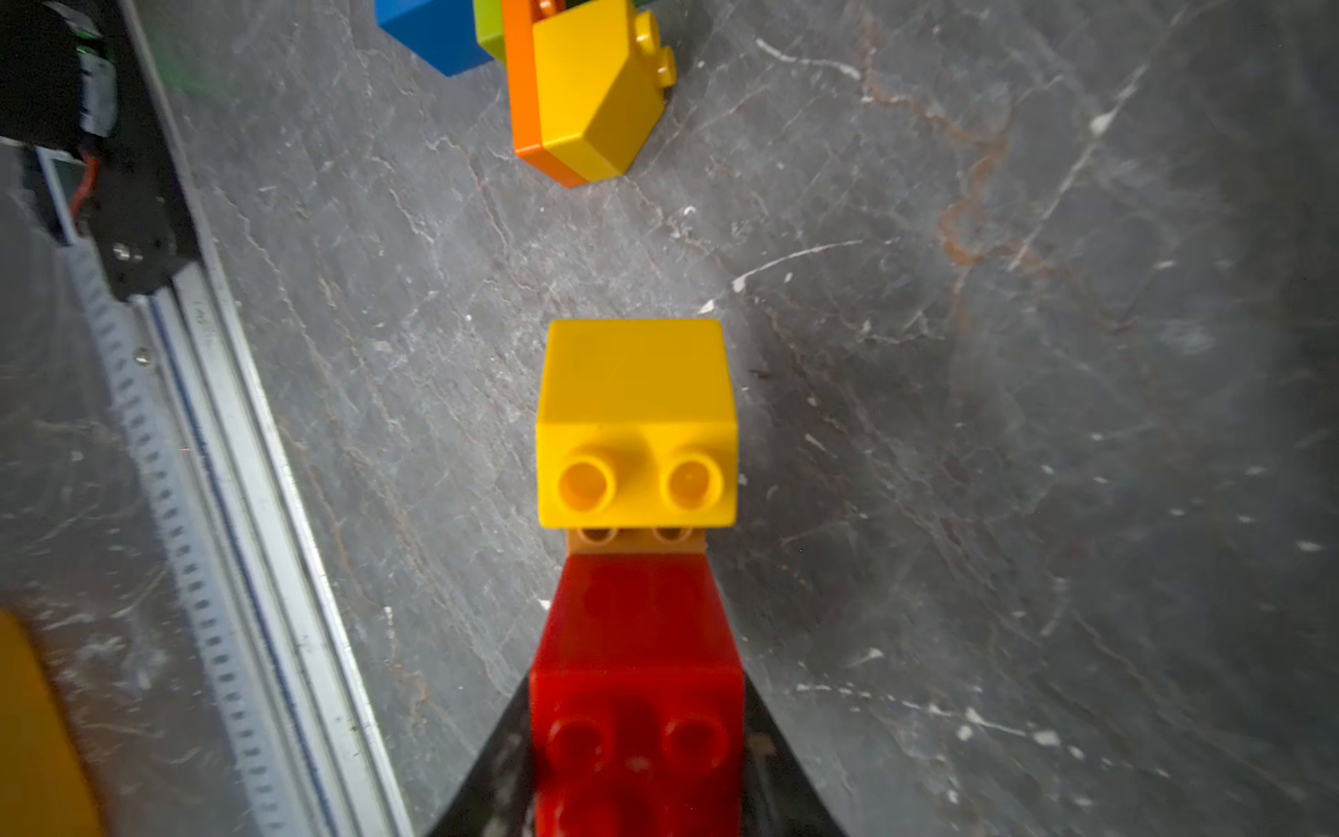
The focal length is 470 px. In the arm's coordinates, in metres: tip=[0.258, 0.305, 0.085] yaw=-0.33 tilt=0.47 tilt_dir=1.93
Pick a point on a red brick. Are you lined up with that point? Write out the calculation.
Red brick: pixel (637, 630)
Where the gripper would land: (647, 688)
Gap right in the image ≈ 0.003 m
Gap up in the image ≈ 0.020 m
Image right, in the arm's axes = (cos(yaw), sin(yaw)) = (cos(-0.33), sin(-0.33)) = (0.946, -0.324)
Image up, in the arm's axes = (-sin(yaw), cos(yaw)) = (0.324, 0.946)
Move = gap right × image right + gap up × image up = 0.003 × (0.946, -0.324) + 0.020 × (0.324, 0.946) = (0.009, 0.018) m
New position = tip + move = (0.258, 0.305) + (0.009, 0.018) = (0.267, 0.323) m
Distance to move = √(0.009² + 0.018²) = 0.02012 m
Lined up (within 0.02 m)? 0.02012 ≥ 0.02, so no
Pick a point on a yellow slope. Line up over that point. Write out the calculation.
Yellow slope: pixel (637, 405)
Where the gripper would land: (647, 688)
Gap right in the image ≈ 0.000 m
Gap up in the image ≈ 0.054 m
Image right, in the arm's axes = (cos(yaw), sin(yaw)) = (cos(-0.33), sin(-0.33)) = (0.946, -0.324)
Image up, in the arm's axes = (-sin(yaw), cos(yaw)) = (0.324, 0.946)
Move = gap right × image right + gap up × image up = 0.000 × (0.946, -0.324) + 0.054 × (0.324, 0.946) = (0.017, 0.051) m
New position = tip + move = (0.258, 0.305) + (0.017, 0.051) = (0.275, 0.356) m
Distance to move = √(0.017² + 0.051²) = 0.054 m
Already lined up (within 0.02 m)? 0.054 ≥ 0.02, so no
